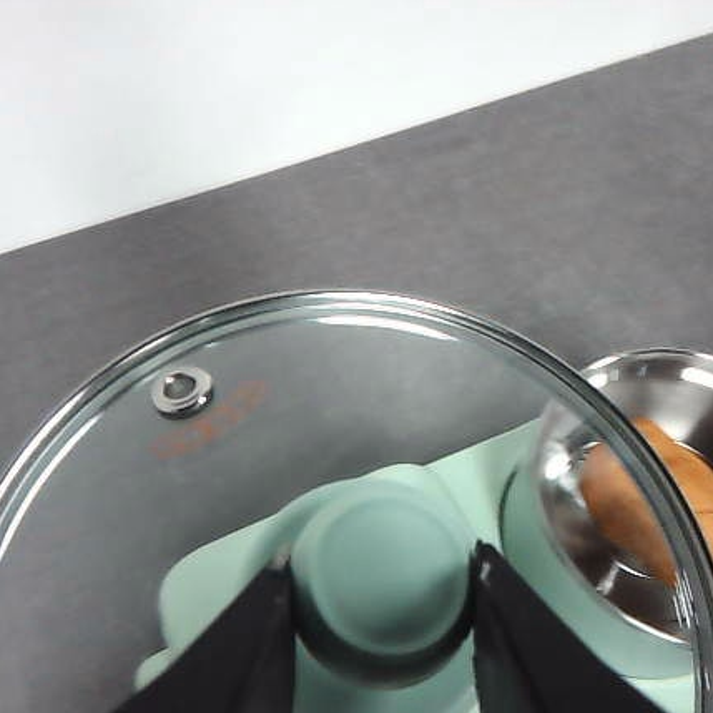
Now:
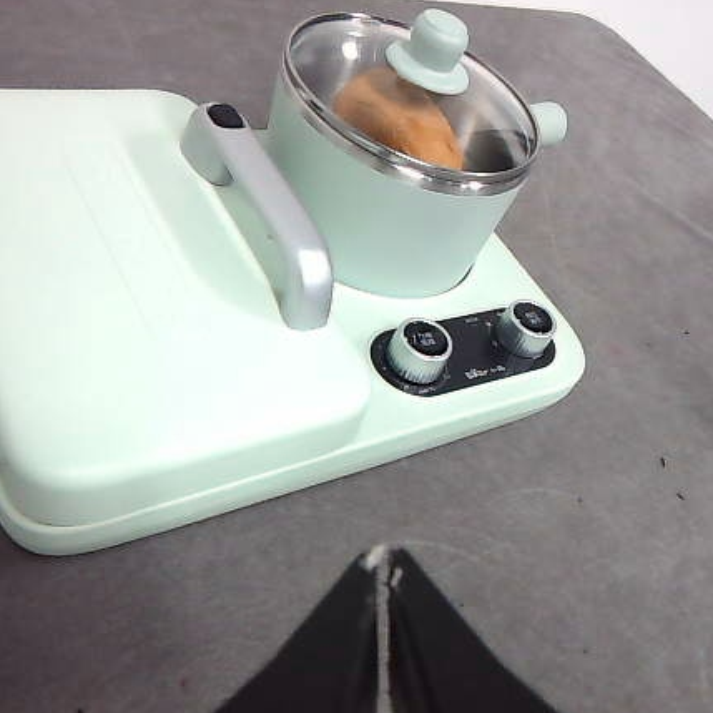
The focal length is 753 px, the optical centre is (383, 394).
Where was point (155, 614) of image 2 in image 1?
out of view
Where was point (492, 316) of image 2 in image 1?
out of view
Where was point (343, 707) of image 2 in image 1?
on the gripper
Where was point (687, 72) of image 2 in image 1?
out of view
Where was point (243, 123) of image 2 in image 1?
hidden
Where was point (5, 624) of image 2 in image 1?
out of view
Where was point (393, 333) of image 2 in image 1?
out of view
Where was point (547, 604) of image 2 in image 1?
out of view
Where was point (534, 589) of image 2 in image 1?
out of view
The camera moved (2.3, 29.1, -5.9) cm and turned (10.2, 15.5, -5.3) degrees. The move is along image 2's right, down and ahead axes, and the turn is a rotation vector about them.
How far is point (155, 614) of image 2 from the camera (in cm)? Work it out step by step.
In image 1: out of view, so can't triangulate
Depth by eye ≈ 34.9 cm
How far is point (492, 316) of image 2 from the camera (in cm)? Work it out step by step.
In image 1: out of view, so can't triangulate
Depth by eye ≈ 47.2 cm
